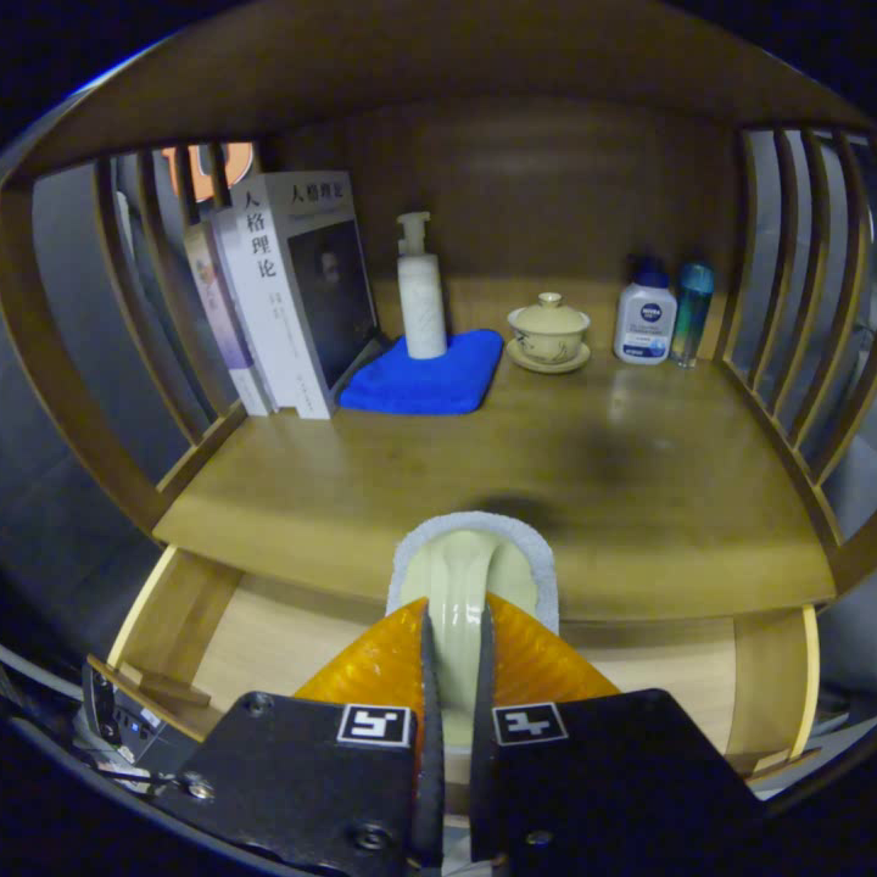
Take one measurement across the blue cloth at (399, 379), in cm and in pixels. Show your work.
Physical size: about 14.2 cm
Endpoints: (349, 385), (494, 369)
Apparent size = sqrt((494 - 349)^2 + (385 - 369)^2) = 146 px
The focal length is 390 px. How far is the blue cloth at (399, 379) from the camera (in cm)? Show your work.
Distance = focal length * physical size / apparent size = 390 * 14.2 / 146 = 37.9 cm
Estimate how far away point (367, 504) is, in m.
0.27
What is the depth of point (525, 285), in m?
0.40
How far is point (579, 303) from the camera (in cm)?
40.0
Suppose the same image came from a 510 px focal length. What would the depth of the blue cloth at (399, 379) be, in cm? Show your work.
Distance = focal length * physical size / apparent size = 510 * 14.2 / 146 = 49.6 cm
